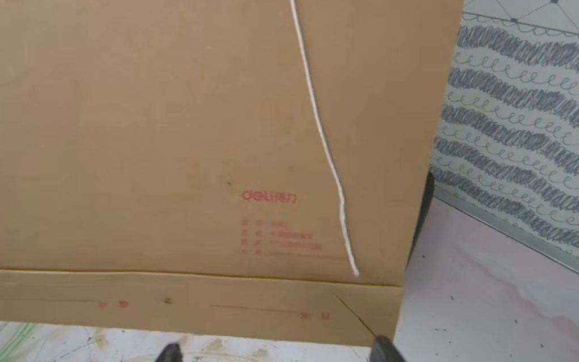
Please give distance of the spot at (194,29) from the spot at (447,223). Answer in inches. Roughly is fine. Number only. 21
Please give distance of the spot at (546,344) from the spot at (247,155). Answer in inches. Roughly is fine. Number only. 18
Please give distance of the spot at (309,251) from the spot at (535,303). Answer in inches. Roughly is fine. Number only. 17
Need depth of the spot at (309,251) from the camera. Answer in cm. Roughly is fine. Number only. 19
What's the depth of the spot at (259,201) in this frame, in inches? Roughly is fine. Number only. 7
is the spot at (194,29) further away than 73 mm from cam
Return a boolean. True
